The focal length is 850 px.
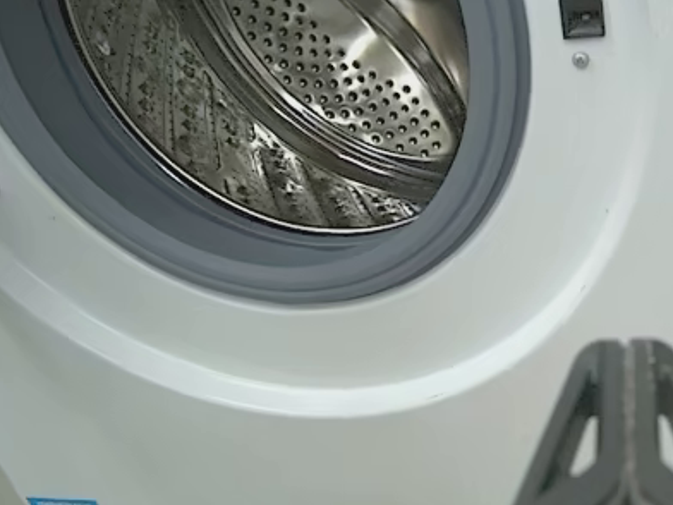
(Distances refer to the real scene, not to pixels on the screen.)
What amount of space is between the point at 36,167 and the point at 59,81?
2.22 inches

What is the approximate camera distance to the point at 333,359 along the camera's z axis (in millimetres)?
610

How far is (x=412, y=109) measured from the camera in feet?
3.01

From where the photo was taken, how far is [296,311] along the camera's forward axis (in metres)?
0.60

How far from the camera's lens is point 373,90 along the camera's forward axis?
925 mm

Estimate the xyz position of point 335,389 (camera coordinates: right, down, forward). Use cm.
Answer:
(-0.1, 9.6, 62.1)

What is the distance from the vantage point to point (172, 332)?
653 mm

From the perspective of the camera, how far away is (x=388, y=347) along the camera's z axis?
58.8 centimetres

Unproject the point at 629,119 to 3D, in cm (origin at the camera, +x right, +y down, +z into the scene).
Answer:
(15.4, -7.4, 44.6)

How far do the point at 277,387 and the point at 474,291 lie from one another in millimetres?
174

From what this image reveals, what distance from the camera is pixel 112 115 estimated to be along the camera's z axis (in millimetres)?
659

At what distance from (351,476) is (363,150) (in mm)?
413

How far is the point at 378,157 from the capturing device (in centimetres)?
94.3

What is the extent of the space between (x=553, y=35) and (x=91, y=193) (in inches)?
12.79

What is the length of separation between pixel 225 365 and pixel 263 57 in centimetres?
41.4

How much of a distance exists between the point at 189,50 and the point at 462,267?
501 millimetres

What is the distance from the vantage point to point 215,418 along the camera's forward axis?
0.66 m

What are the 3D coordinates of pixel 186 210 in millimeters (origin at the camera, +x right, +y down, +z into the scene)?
(-98, -28, 653)
